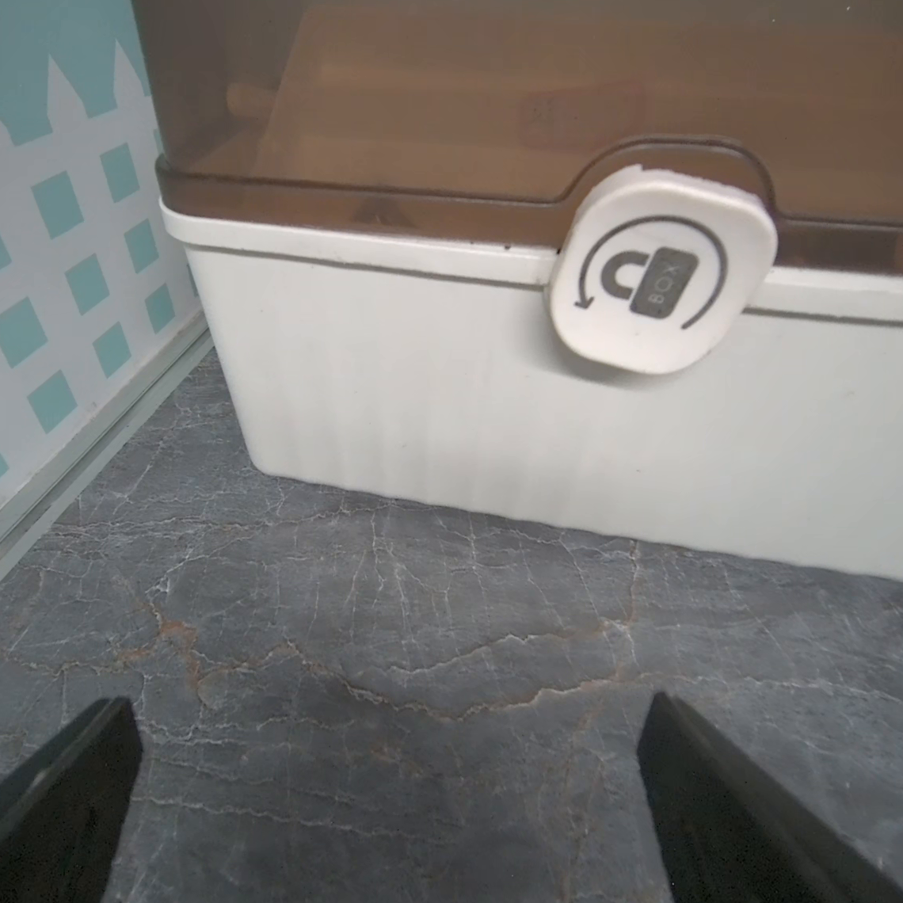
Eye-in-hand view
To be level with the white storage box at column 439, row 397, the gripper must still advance 112 millimetres.
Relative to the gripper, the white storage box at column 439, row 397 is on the right.
